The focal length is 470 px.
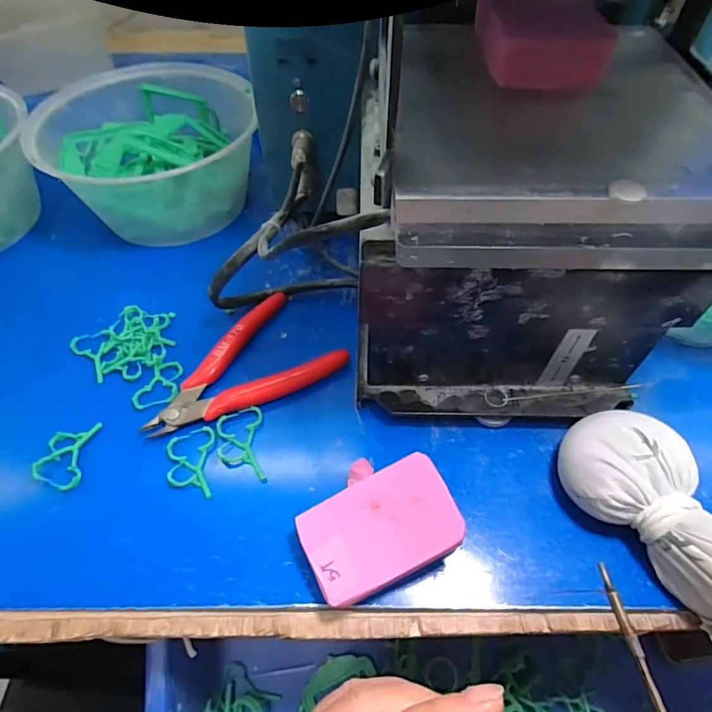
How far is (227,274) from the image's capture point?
0.280 metres

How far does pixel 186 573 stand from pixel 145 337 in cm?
15.3

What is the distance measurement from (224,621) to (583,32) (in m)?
0.296

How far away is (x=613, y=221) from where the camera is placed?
5.93 inches

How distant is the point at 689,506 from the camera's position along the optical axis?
21.4 cm

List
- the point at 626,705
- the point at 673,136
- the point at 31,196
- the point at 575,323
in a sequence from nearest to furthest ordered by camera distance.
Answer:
1. the point at 673,136
2. the point at 575,323
3. the point at 626,705
4. the point at 31,196

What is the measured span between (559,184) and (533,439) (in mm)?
158

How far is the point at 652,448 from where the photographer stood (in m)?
0.225

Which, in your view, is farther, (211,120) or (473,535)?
(211,120)

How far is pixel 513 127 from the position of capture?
0.598ft

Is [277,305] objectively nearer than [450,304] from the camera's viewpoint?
No

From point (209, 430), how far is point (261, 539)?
7.0 centimetres

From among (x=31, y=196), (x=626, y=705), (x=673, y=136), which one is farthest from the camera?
(x=31, y=196)

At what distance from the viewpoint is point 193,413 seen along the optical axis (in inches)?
10.87

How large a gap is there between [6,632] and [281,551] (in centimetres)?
12.9

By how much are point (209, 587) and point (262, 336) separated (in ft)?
0.508

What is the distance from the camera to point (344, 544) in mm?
217

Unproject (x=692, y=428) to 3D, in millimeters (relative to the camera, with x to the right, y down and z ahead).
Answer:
(193, 42, 272)

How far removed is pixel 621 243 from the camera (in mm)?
139

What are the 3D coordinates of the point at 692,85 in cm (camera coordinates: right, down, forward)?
(14.3, -11.5, 20.1)

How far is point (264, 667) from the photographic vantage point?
327 mm

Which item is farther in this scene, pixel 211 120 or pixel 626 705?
pixel 211 120

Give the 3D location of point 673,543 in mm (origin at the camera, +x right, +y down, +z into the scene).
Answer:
(140, 83, 209)
